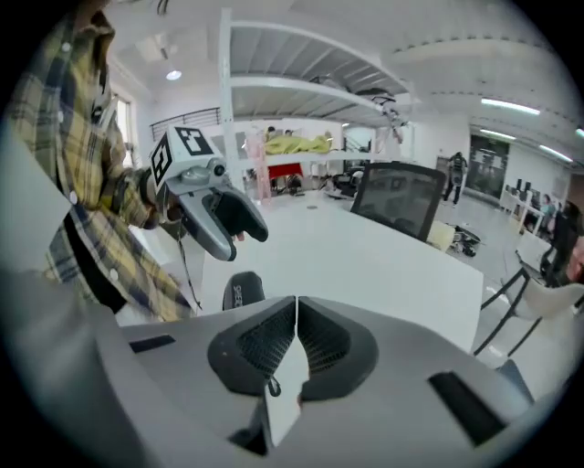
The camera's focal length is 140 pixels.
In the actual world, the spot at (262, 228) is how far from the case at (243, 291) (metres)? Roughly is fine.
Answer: The distance is about 0.11 metres.
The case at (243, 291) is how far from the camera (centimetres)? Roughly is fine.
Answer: That's 21 centimetres.
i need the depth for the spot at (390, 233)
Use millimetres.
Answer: Estimated at 414 millimetres.
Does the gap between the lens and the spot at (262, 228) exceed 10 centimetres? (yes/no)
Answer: yes
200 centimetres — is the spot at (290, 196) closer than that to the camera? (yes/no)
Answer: yes
